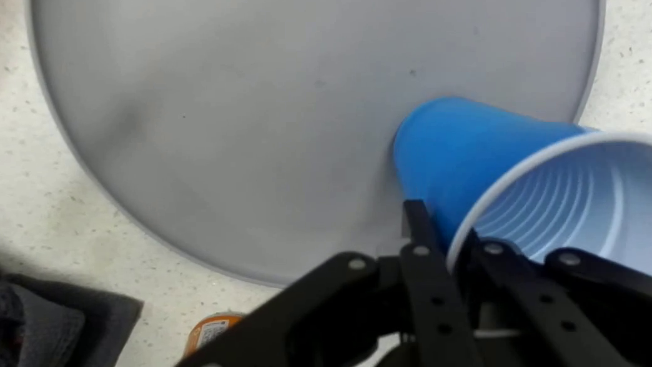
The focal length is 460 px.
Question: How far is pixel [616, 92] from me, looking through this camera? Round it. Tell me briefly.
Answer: I'd estimate 24 cm.

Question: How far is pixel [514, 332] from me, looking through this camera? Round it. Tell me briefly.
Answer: I'd estimate 9 cm.

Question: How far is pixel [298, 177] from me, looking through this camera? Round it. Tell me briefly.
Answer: I'd estimate 26 cm.

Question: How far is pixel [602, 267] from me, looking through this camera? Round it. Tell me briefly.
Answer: I'd estimate 11 cm.

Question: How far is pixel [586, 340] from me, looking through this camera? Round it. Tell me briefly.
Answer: I'd estimate 8 cm.

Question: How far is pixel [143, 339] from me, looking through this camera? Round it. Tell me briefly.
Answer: I'd estimate 32 cm.

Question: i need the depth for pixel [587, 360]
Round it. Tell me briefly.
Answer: 8 cm from the camera.

